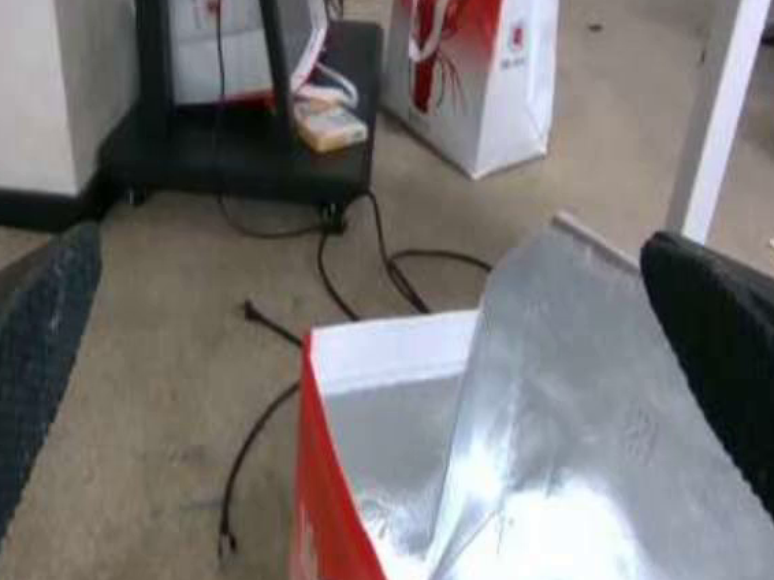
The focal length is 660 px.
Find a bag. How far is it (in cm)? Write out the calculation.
Position in the image: (472, 38)
Edges: (391, 28), (556, 47)
Size in the image = √((556 - 391)² + (47 - 28)²) = 166 px
Physical size ≈ 29.4 cm
Depth = focal length · physical size / size in the image = 660 · 29.4 / 166 = 116.9 cm
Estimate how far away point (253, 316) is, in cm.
84.2
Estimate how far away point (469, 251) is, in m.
0.97
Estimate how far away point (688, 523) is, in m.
0.35
